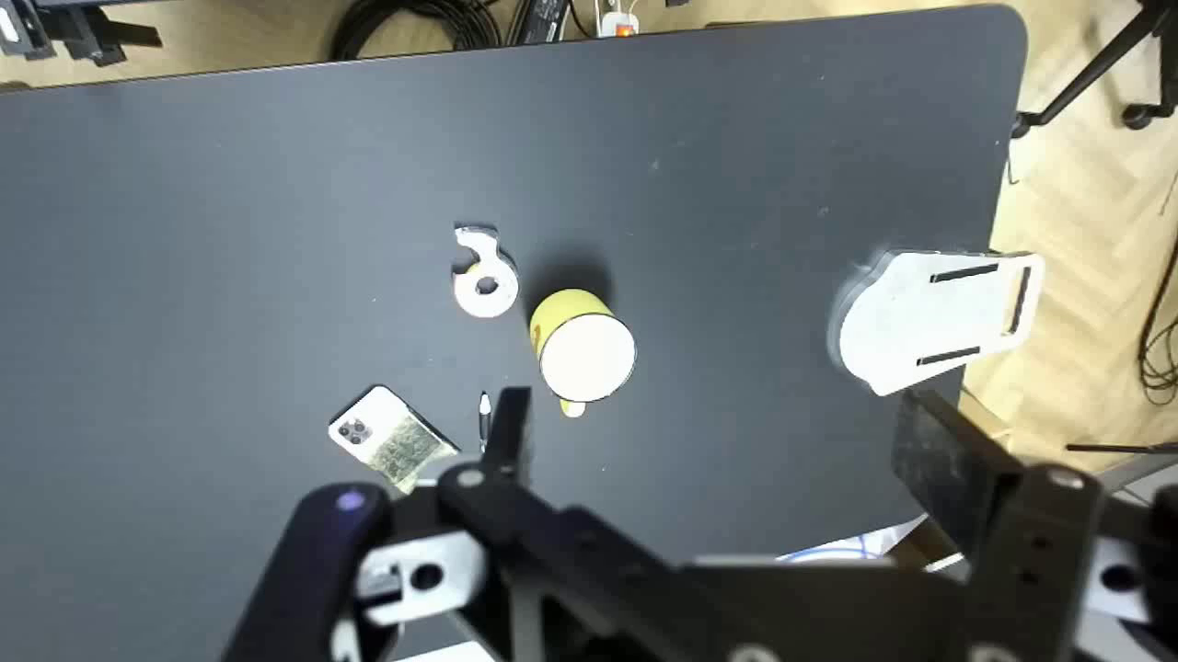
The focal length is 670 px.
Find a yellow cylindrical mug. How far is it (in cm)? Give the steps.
Position in the image: (583, 341)
Opposite edges: (547, 298), (611, 393)
Size in the image = √((611 - 547)² + (393 - 298)²) = 115 px
True size ≈ 11.5 cm
Distance from the camera = focal length · true size / size in the image = 670 · 11.5 / 115 = 67.0 cm
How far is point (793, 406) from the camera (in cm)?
85.5
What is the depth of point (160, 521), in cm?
68.4
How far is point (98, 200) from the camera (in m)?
0.556
